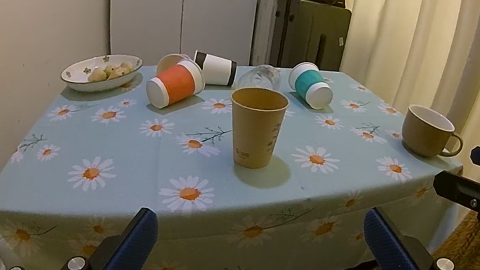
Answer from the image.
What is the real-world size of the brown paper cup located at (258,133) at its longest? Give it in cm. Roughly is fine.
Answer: 10
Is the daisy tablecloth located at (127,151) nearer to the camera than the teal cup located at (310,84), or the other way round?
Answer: daisy tablecloth
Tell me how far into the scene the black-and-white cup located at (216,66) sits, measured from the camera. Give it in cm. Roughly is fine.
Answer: 53
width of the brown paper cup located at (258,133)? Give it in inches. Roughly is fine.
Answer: 2
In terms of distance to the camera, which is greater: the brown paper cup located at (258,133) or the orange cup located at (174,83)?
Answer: orange cup
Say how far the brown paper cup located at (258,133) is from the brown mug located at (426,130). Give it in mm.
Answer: 303
